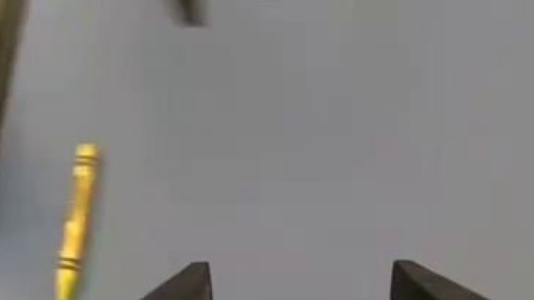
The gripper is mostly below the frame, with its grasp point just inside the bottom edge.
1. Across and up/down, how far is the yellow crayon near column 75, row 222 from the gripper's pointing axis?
left by 11.0 cm, then down by 4.2 cm
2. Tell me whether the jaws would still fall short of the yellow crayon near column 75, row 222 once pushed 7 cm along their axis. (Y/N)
Y
